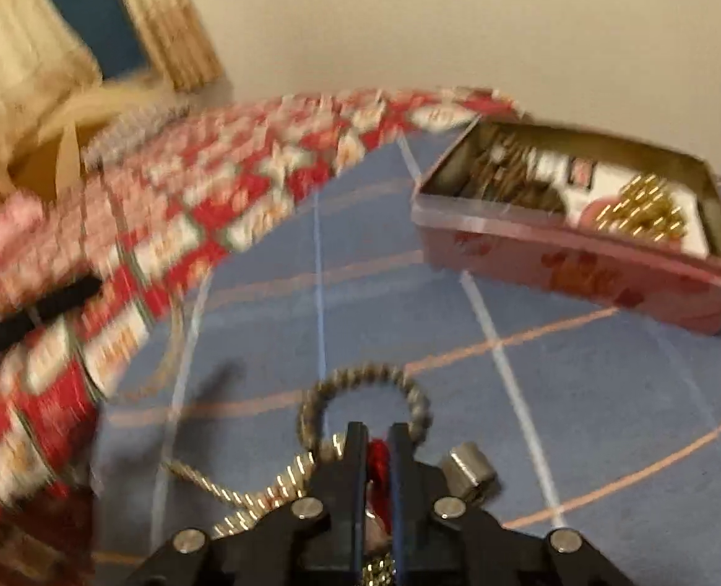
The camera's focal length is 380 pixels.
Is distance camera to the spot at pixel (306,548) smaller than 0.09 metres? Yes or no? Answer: yes
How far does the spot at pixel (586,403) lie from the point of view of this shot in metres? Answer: 0.142
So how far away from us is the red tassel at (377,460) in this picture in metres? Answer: 0.107
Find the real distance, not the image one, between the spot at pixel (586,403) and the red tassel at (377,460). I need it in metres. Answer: 0.102
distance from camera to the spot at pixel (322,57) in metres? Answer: 1.748
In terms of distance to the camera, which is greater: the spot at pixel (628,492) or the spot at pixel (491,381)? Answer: spot at pixel (491,381)
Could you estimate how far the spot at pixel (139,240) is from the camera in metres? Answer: 0.406
